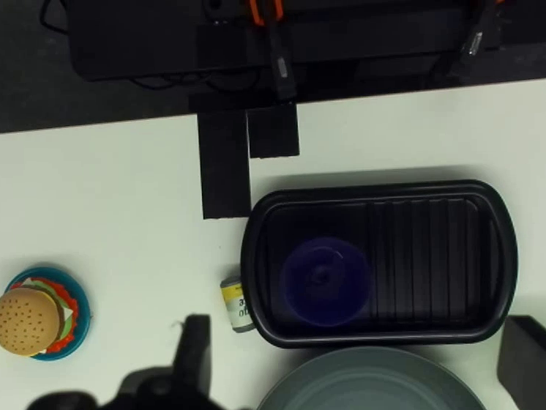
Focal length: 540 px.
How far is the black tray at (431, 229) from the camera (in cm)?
51.3
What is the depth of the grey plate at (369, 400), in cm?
52.8
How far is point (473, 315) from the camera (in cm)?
52.9
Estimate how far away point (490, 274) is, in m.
0.52
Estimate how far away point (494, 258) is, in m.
0.51
